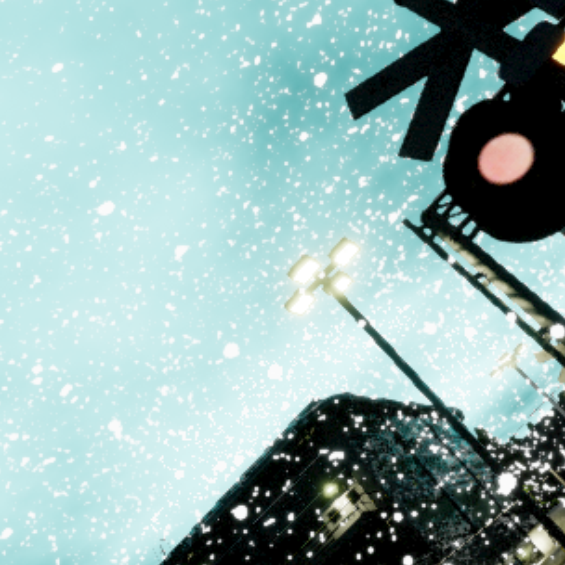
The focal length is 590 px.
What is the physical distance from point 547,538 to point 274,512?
17.9m

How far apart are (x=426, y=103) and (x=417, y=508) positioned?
31607mm

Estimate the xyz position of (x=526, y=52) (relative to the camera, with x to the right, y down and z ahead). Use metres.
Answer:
(1.53, -1.43, 3.71)

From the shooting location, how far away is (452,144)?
3.45 metres

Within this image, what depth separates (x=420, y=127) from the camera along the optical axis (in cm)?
431

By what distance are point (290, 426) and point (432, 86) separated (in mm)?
31931

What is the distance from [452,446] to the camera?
45.6 meters

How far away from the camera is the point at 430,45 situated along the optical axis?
4.46 metres

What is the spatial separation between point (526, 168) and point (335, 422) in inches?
1227

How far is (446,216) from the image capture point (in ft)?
48.8

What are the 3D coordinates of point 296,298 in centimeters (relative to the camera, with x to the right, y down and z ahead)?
(39, 42, 1560)

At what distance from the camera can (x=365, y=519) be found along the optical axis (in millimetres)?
27670

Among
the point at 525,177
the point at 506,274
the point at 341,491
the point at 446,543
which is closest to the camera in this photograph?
the point at 525,177

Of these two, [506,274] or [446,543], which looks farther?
[446,543]

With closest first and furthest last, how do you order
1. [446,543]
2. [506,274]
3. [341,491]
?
1. [506,274]
2. [341,491]
3. [446,543]

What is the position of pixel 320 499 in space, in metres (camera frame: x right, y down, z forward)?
(2.16, 11.97, 32.72)

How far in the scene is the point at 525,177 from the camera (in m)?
3.45

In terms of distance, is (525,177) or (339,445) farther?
(339,445)

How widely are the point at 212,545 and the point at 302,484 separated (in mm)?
7351

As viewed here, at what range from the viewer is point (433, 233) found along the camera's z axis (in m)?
14.7

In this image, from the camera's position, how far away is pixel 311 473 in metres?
33.5

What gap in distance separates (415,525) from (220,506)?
11357mm
